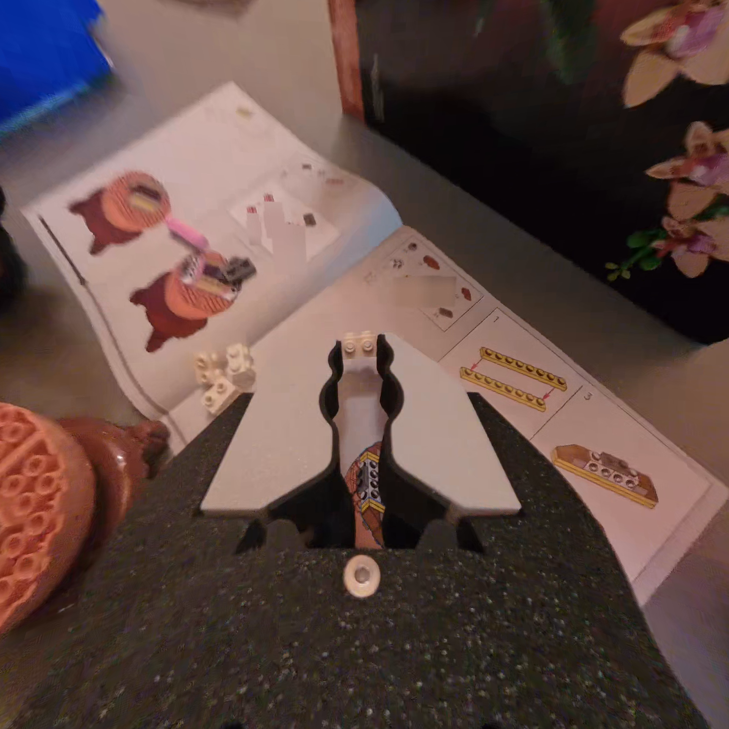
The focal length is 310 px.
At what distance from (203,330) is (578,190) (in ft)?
0.64

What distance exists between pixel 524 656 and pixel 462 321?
0.456ft

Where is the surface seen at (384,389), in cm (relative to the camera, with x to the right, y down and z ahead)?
(0.7, 0.9, 10.3)

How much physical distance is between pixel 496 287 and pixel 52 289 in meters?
0.27

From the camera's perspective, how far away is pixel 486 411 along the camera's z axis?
87 millimetres

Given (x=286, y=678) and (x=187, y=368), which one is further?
(x=187, y=368)

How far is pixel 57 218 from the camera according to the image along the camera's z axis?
0.21 metres

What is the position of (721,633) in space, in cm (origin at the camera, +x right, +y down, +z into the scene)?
(13.4, 10.1, 11.5)

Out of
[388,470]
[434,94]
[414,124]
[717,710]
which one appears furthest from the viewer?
[414,124]

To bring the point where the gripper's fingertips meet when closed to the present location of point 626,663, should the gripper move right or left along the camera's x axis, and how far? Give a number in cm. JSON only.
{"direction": "right", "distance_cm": 3.9}

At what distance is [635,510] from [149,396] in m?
0.23

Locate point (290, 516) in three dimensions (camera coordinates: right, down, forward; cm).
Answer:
(-1.6, 3.3, 6.6)

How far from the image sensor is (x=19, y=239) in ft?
0.67

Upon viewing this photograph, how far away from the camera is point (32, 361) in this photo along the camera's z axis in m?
0.17

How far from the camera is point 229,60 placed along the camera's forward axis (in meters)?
0.25

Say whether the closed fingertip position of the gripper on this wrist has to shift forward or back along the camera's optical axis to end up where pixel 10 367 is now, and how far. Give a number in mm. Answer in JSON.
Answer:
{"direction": "forward", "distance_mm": 31}

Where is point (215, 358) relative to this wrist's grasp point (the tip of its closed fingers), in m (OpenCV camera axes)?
(-0.073, 0.007, 0.010)

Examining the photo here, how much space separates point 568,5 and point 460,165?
0.08m

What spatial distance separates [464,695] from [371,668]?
1.2cm

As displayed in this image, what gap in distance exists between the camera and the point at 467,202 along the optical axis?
0.19 meters

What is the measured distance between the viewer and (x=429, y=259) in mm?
175

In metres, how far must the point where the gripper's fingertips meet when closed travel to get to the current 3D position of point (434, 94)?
0.14

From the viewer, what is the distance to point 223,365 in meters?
0.16

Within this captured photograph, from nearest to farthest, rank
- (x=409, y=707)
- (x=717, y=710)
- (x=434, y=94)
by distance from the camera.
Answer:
(x=409, y=707) < (x=717, y=710) < (x=434, y=94)

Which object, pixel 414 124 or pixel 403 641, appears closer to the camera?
pixel 403 641

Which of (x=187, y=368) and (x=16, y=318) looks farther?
(x=16, y=318)

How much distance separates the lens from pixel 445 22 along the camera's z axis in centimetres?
13.2
